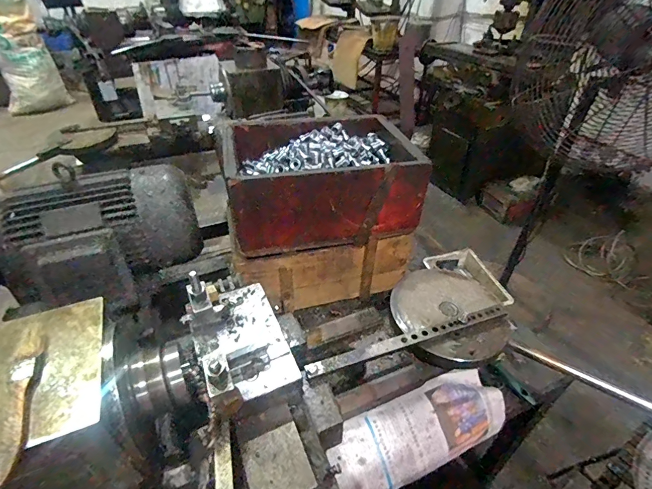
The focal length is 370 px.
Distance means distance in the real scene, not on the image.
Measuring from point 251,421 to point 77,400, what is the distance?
19.1cm

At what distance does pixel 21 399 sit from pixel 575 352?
1.929 metres

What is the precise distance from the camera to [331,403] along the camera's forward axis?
482 mm

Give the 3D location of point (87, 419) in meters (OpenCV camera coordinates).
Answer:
(-0.200, 0.147, 0.308)

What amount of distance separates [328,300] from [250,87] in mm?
839

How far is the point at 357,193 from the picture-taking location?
2.090ft

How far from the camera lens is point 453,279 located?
0.654m

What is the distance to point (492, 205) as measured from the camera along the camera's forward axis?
2468 mm

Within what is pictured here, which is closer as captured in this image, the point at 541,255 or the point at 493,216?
the point at 541,255

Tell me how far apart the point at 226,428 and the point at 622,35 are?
4.414ft

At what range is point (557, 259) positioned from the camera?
6.461 ft

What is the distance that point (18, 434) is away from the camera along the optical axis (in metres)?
0.295

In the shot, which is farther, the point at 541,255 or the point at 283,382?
the point at 541,255

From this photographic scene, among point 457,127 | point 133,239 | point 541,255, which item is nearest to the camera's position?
point 133,239

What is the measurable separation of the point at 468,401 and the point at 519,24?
8.031ft

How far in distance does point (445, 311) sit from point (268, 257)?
321 millimetres

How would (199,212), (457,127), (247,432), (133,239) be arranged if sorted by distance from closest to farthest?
1. (247,432)
2. (133,239)
3. (199,212)
4. (457,127)

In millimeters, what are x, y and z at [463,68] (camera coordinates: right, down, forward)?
(813, -1043, 2178)

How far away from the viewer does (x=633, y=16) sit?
954 mm

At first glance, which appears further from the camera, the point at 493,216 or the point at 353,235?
the point at 493,216

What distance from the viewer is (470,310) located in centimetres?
61.8

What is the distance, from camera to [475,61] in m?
2.152

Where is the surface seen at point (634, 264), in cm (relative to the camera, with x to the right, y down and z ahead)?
(165.9, 11.0, 197.7)
